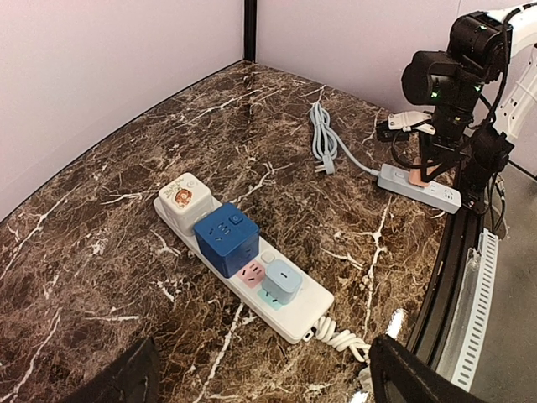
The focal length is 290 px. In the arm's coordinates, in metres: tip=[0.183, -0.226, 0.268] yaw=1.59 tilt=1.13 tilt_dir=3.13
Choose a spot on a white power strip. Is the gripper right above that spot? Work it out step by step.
White power strip: pixel (294, 319)
Spot straight below the gripper: (254, 393)
Offset right in the picture: about 0.047 m
Offset up in the picture: about 0.087 m
Picture right, in the arm's axes = (cos(yaw), sin(yaw)) = (cos(1.59), sin(1.59)) = (-0.019, 1.000)
Picture up, in the arm's axes = (-sin(yaw), cos(yaw)) = (-1.000, -0.019)
Move = offset right * picture right + offset up * picture up = 0.047 * (-0.019, 1.000) + 0.087 * (-1.000, -0.019) = (-0.088, 0.045) m
New position = tip + move = (0.183, -0.226) + (-0.088, 0.045) = (0.095, -0.181) m
Distance to move = sqrt((-0.088)^2 + 0.045^2) = 0.099 m
Lined up (within 0.02 m)? 0.099 >= 0.02, so no
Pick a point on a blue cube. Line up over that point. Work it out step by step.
Blue cube: pixel (226, 234)
Spot straight below the gripper: (254, 393)
Offset right in the picture: about -0.034 m
Offset up in the picture: about 0.170 m
Picture right, in the arm's axes = (cos(yaw), sin(yaw)) = (cos(1.59), sin(1.59)) = (-0.019, 1.000)
Picture up, in the arm's axes = (-sin(yaw), cos(yaw)) = (-1.000, -0.019)
Move = offset right * picture right + offset up * picture up = -0.034 * (-0.019, 1.000) + 0.170 * (-1.000, -0.019) = (-0.169, -0.037) m
New position = tip + move = (0.183, -0.226) + (-0.169, -0.037) = (0.014, -0.263) m
Distance to move = sqrt((-0.169)^2 + (-0.037)^2) = 0.173 m
Lined up before moving (within 0.02 m)? 0.173 >= 0.02, so no
